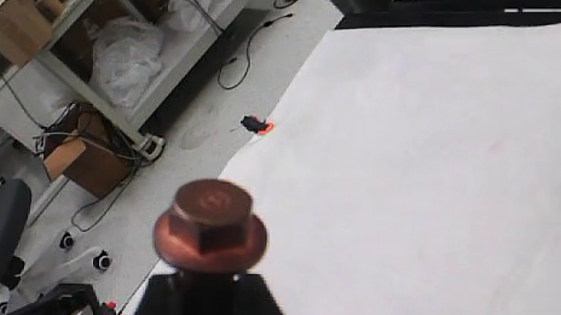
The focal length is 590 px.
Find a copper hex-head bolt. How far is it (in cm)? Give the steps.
Location: (210, 233)
Endpoints: (155, 226), (264, 226)
Size in the image = 264 - 155 = 109 px
True size: about 1.8 cm
Distance from the camera = focal length * true size / size in the image = 590 * 1.8 / 109 = 9.7 cm
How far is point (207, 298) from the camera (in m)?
0.100
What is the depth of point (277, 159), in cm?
70.8
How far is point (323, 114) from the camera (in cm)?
70.5
